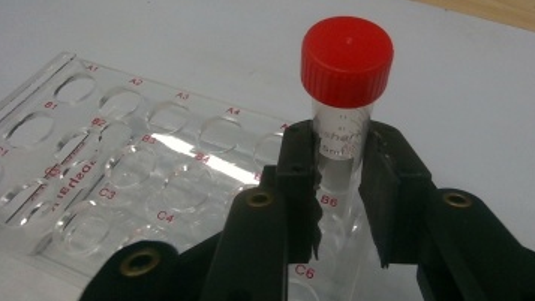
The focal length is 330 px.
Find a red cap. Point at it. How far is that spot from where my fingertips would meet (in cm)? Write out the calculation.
Where the fingertips would meet: at (332, 150), depth ≈ 11.2 cm
Red cap: at (348, 47), depth ≈ 5.9 cm
Forward = object depth − fingertip depth = 5.9 − 11.2 = -5.3 cm
Right of the fingertips ≈ -0.1 cm
Down from the fingertips ≈ -2.2 cm
Total distance = √(forward² + right² + down²) = √((-5.3)² + (-0.1)² + (-2.2)²) = 5.7 cm
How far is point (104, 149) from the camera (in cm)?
12.4
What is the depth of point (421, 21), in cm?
28.5
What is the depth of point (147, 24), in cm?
27.9
